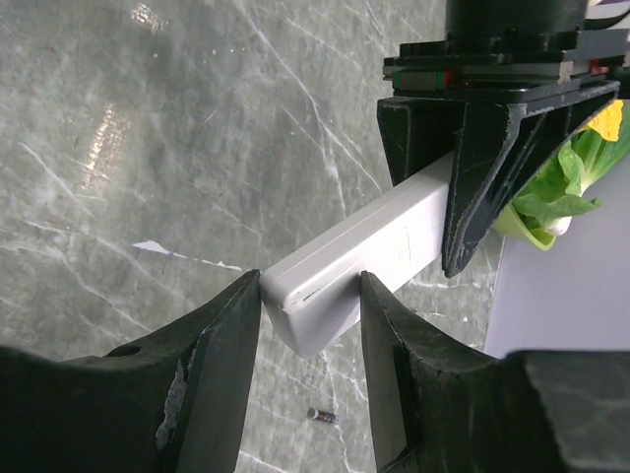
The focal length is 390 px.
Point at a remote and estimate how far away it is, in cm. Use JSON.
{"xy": [369, 247], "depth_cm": 14.7}
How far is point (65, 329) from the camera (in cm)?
23.1
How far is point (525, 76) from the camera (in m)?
0.13
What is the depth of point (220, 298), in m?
0.11
